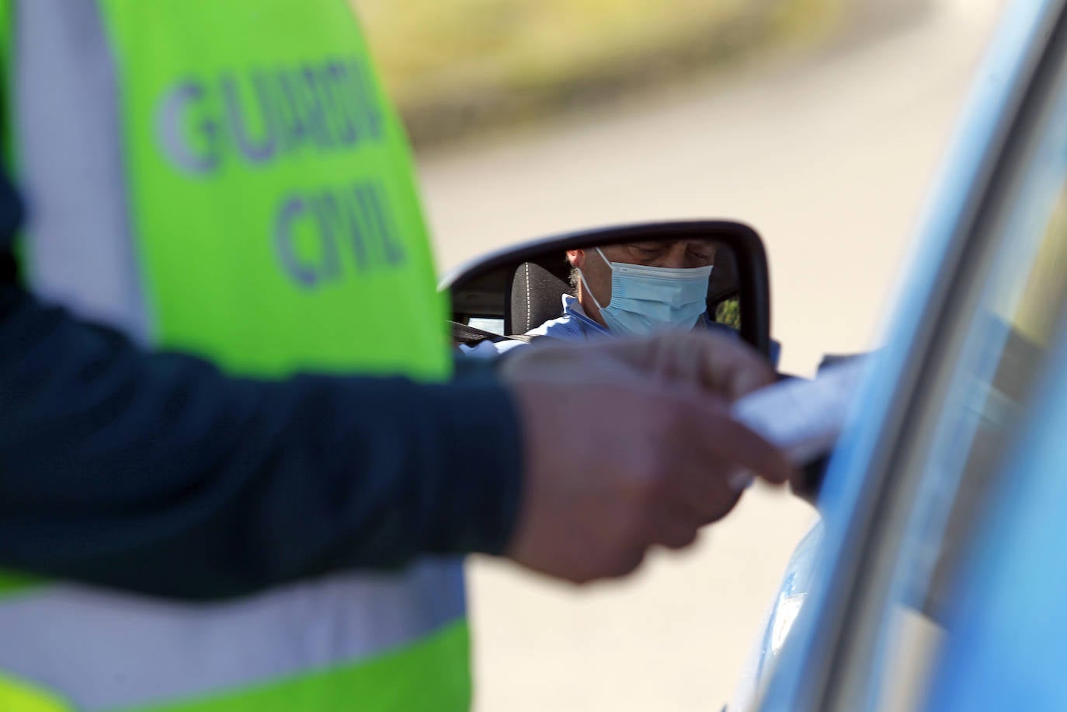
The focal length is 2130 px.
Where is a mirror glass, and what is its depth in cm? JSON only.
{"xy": [606, 285], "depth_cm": 113.6}
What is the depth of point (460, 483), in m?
0.717
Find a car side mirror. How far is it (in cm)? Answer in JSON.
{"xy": [553, 274], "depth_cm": 115.5}
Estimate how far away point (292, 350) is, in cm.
76.3
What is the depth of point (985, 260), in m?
0.717
